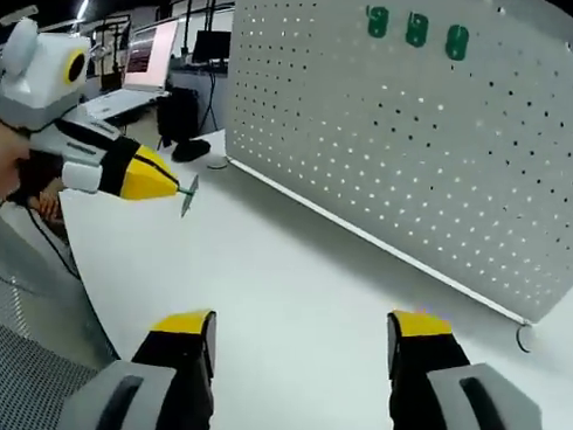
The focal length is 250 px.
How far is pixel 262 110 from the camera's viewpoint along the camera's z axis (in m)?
0.41

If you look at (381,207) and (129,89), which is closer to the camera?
(381,207)

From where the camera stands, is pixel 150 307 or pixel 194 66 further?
pixel 194 66

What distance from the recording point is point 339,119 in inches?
12.87

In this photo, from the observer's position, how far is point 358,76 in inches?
10.96

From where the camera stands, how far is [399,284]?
0.31 m

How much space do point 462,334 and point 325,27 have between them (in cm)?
46.4

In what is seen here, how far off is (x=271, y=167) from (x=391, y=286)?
29.7 centimetres

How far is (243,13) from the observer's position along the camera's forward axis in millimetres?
339

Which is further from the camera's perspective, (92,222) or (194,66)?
(194,66)

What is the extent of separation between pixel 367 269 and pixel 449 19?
1.141 feet

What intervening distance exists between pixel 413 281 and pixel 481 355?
160mm

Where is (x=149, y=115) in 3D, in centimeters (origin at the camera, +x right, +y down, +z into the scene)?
(-209.9, -146.5, 309.9)

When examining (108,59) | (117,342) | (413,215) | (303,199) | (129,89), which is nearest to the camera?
(117,342)

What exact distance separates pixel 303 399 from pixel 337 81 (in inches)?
15.11

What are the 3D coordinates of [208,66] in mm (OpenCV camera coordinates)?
(-935, -1724, 2413)

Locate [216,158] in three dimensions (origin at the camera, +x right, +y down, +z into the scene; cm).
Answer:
(-16.2, -12.9, 54.7)

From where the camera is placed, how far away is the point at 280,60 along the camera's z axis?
0.34m

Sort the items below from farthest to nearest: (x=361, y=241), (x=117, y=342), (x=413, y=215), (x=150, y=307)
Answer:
(x=361, y=241) → (x=413, y=215) → (x=150, y=307) → (x=117, y=342)

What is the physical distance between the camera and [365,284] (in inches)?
12.26

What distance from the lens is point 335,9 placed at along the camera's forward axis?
0.807 feet

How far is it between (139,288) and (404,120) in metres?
0.39

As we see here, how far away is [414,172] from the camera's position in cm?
28.8
